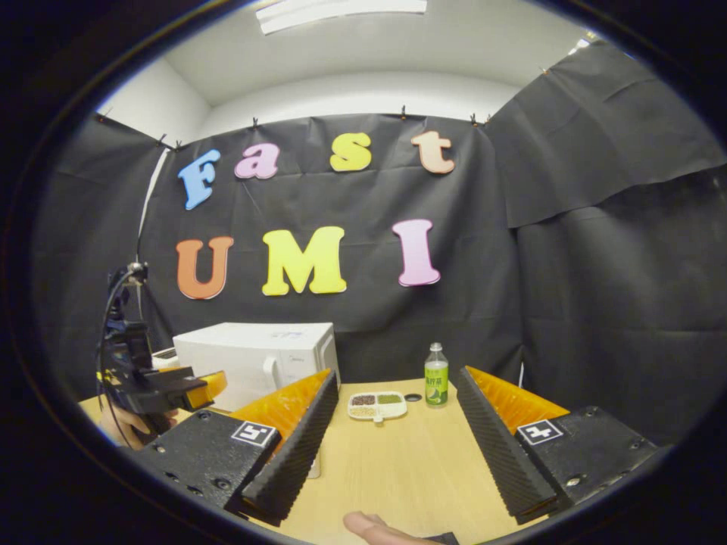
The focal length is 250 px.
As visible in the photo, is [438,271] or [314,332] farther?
[438,271]

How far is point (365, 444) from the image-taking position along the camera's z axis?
1.324 feet

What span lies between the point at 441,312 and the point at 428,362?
0.407 metres

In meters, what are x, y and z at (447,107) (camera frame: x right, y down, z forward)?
(0.464, -1.126, 1.063)

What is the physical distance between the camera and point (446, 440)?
0.382 meters

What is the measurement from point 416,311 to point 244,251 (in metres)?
0.779

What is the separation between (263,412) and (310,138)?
1.240 m

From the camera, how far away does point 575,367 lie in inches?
20.28

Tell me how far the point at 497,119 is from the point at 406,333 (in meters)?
1.292

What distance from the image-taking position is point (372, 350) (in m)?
0.921

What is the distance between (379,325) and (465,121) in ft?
4.311

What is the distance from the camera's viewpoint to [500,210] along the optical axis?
0.945 m

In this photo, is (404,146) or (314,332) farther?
(404,146)

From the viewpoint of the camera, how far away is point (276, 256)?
3.168 ft

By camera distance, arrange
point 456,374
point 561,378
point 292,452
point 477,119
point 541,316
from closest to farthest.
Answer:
point 292,452
point 561,378
point 541,316
point 456,374
point 477,119

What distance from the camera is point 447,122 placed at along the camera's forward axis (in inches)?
40.44

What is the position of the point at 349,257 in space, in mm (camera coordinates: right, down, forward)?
(-57, -67, 971)

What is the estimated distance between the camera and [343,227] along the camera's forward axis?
990 millimetres

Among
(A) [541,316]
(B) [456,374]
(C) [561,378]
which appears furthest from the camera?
(B) [456,374]

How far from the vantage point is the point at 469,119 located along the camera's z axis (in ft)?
3.461

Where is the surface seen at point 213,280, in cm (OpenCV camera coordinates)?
(-66.2, 3.5, 92.2)

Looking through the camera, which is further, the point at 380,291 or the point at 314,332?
the point at 380,291

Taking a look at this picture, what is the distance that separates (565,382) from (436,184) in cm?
107.3
